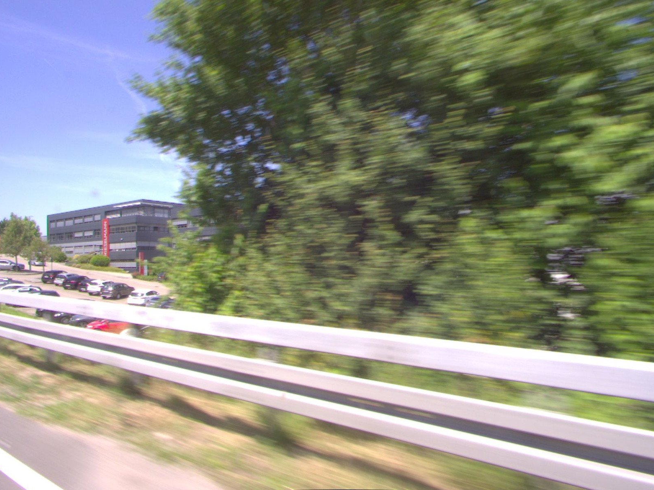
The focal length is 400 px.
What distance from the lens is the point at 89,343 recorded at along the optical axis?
2555 cm

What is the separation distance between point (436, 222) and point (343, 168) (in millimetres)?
1520

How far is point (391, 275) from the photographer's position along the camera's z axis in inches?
227

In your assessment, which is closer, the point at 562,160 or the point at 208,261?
the point at 562,160

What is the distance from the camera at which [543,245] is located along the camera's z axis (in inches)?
201

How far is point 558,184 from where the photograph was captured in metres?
5.15

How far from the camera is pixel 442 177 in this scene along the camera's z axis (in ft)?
17.0

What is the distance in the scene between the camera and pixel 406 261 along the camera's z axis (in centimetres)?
587

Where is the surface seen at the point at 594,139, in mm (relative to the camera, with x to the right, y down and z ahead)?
(3617, -1376, 5305)

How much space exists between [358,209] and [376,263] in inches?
36.6

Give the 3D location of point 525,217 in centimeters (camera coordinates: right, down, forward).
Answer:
(254, -34, 503)

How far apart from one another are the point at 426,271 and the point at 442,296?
1648mm

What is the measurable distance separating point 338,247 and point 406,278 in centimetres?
127

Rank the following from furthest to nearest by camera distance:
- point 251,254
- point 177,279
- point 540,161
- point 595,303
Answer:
point 177,279
point 251,254
point 540,161
point 595,303

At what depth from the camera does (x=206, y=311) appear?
901 centimetres

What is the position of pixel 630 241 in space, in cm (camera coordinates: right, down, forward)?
(366, -4, 470)

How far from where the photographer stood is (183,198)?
1163 centimetres

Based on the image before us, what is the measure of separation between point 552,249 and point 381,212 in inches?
91.0

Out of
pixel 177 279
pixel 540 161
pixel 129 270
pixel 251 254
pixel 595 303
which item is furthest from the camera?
pixel 129 270

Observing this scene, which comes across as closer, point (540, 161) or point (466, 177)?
point (540, 161)

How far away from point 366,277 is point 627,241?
3.30 metres

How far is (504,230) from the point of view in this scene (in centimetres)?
616

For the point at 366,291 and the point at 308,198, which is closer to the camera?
the point at 366,291
